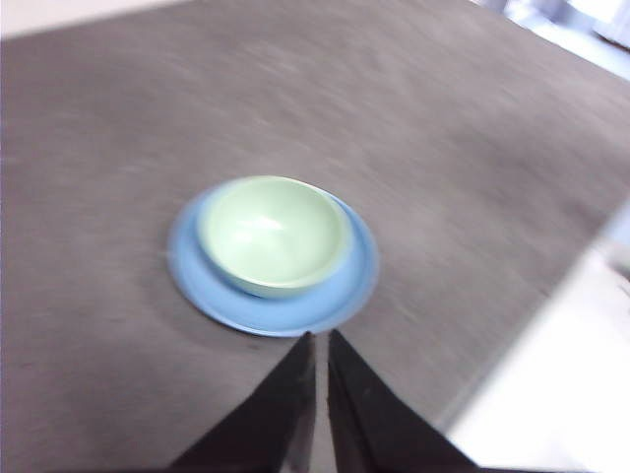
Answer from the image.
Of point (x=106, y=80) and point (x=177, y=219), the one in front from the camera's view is point (x=177, y=219).
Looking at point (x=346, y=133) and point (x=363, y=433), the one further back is point (x=346, y=133).
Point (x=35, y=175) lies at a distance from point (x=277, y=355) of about 13.5in.
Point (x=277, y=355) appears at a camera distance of 15.8in.
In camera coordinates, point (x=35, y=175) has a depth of 19.7in.
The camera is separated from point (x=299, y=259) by 18.2in.
